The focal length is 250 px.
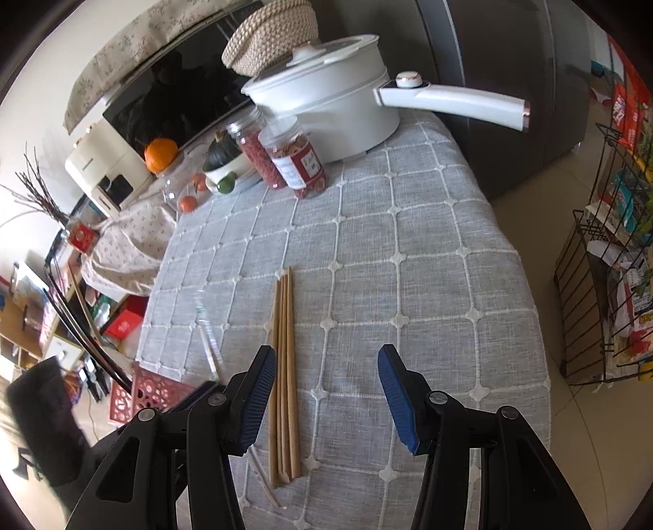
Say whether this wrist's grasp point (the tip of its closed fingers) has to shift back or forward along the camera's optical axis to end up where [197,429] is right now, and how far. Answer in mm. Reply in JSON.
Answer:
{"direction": "back", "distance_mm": 71}

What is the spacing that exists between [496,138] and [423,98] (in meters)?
0.308

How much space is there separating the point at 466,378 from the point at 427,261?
122 millimetres

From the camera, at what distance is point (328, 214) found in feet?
1.078

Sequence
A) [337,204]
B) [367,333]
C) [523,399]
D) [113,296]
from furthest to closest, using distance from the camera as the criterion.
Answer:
[113,296] > [337,204] > [367,333] > [523,399]

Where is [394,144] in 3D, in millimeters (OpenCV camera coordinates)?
(107, -228, 348)

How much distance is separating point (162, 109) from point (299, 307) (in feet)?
1.840

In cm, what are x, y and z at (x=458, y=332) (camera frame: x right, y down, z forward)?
(11.5, 4.0, 20.0)

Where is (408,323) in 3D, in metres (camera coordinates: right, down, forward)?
(0.074, 0.034, 0.223)

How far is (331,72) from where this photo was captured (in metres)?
0.231

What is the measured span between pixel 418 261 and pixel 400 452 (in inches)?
7.24

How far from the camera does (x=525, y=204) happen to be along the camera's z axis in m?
0.537

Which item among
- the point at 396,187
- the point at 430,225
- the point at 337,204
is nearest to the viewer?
the point at 430,225

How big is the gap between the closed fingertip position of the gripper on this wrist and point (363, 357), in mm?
104

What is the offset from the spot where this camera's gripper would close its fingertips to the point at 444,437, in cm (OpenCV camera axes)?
(3.4, 0.9, -7.0)

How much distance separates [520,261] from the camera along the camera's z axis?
0.207 meters

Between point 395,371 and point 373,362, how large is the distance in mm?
123

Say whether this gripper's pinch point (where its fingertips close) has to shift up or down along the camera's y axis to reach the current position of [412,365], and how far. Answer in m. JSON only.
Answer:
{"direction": "down", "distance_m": 0.032}

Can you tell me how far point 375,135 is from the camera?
13.07 inches

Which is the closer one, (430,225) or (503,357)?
(503,357)

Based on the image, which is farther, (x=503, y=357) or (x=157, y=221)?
(x=157, y=221)

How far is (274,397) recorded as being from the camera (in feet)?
0.768

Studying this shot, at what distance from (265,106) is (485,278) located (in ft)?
1.176

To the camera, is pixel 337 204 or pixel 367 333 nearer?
pixel 367 333

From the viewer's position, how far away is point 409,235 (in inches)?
10.47

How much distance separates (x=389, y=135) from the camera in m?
0.345

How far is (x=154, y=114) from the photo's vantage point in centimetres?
37.0
